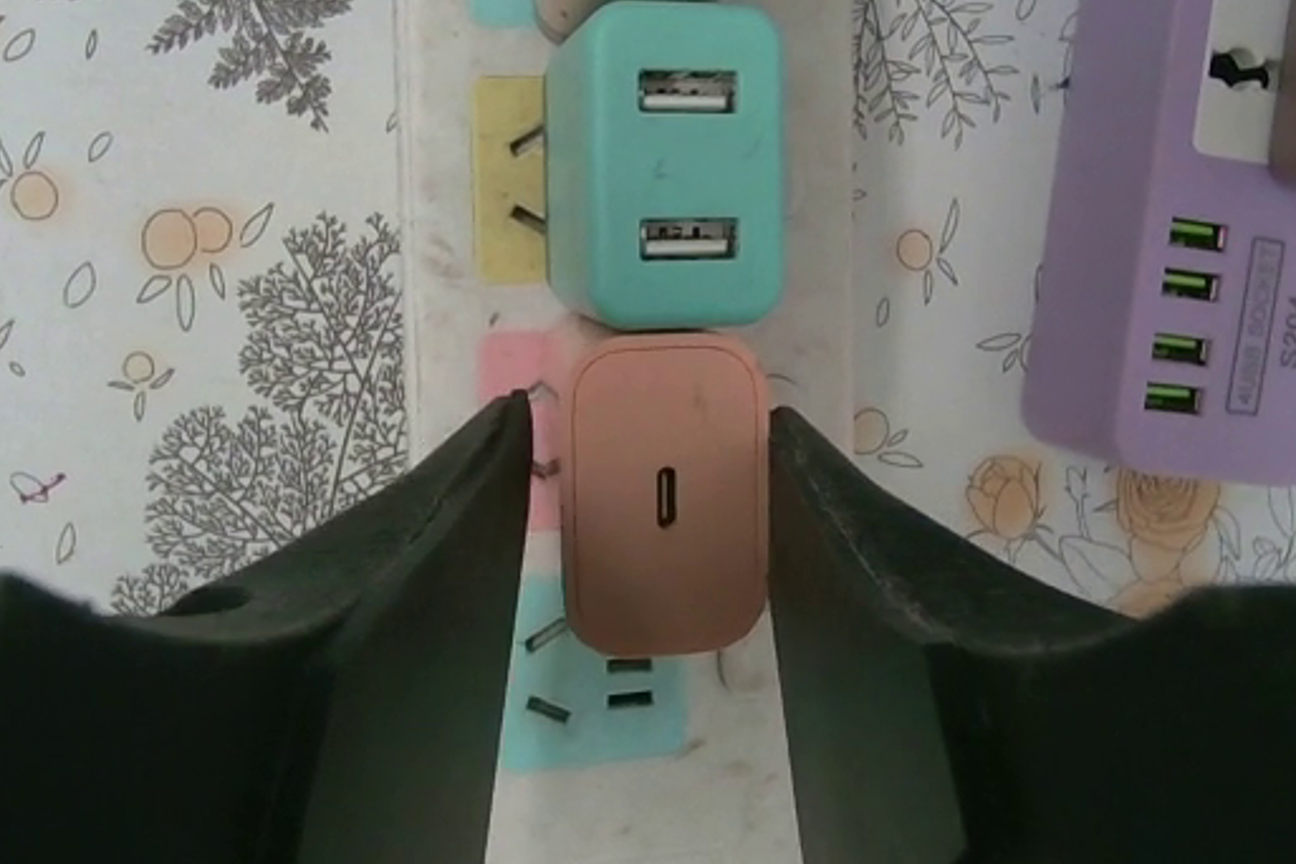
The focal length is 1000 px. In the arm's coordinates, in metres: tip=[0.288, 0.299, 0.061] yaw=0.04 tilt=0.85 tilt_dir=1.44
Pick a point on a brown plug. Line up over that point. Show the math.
Brown plug: pixel (668, 506)
Spot straight below the gripper: (640, 426)
Offset right in the image ~ 0.001 m
Offset up in the image ~ -0.007 m
Image right, in the arm's axes = (cos(yaw), sin(yaw)) = (cos(0.04), sin(0.04)) = (0.999, 0.040)
Image up, in the arm's axes = (-sin(yaw), cos(yaw)) = (-0.040, 0.999)
Move = offset right * image right + offset up * image up = 0.001 * (0.999, 0.040) + (-0.007) * (-0.040, 0.999) = (0.001, -0.007) m
Target = tip + move = (0.288, 0.299) + (0.001, -0.007) = (0.289, 0.292) m
Length of the move = sqrt(0.001**2 + (-0.007)**2) = 0.007 m
Lined up before the move (within 0.02 m)? 0.007 < 0.02, so yes
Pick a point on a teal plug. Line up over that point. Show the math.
Teal plug: pixel (660, 165)
Spot straight below the gripper: (640, 426)
Offset right in the image ~ -0.002 m
Offset up in the image ~ 0.036 m
Image right, in the arm's axes = (cos(yaw), sin(yaw)) = (cos(0.04), sin(0.04)) = (0.999, 0.040)
Image up, in the arm's axes = (-sin(yaw), cos(yaw)) = (-0.040, 0.999)
Move = offset right * image right + offset up * image up = -0.002 * (0.999, 0.040) + 0.036 * (-0.040, 0.999) = (-0.003, 0.036) m
Target = tip + move = (0.288, 0.299) + (-0.003, 0.036) = (0.285, 0.335) m
Length of the move = sqrt((-0.003)**2 + 0.036**2) = 0.036 m
Lined up before the move (within 0.02 m)? 0.036 >= 0.02, so no
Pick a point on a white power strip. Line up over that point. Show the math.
White power strip: pixel (433, 29)
Spot straight below the gripper: (640, 426)
Offset right in the image ~ -0.031 m
Offset up in the image ~ 0.062 m
Image right, in the arm's axes = (cos(yaw), sin(yaw)) = (cos(0.04), sin(0.04)) = (0.999, 0.040)
Image up, in the arm's axes = (-sin(yaw), cos(yaw)) = (-0.040, 0.999)
Move = offset right * image right + offset up * image up = -0.031 * (0.999, 0.040) + 0.062 * (-0.040, 0.999) = (-0.033, 0.061) m
Target = tip + move = (0.288, 0.299) + (-0.033, 0.061) = (0.255, 0.360) m
Length of the move = sqrt((-0.033)**2 + 0.061**2) = 0.069 m
Lined up before the move (within 0.02 m)? 0.069 >= 0.02, so no
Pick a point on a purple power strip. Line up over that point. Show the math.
Purple power strip: pixel (1203, 279)
Spot straight below the gripper: (640, 426)
Offset right in the image ~ 0.113 m
Offset up in the image ~ 0.022 m
Image right, in the arm's axes = (cos(yaw), sin(yaw)) = (cos(0.04), sin(0.04)) = (0.999, 0.040)
Image up, in the arm's axes = (-sin(yaw), cos(yaw)) = (-0.040, 0.999)
Move = offset right * image right + offset up * image up = 0.113 * (0.999, 0.040) + 0.022 * (-0.040, 0.999) = (0.112, 0.026) m
Target = tip + move = (0.288, 0.299) + (0.112, 0.026) = (0.400, 0.325) m
Length of the move = sqrt(0.112**2 + 0.026**2) = 0.115 m
Lined up before the move (within 0.02 m)? 0.115 >= 0.02, so no
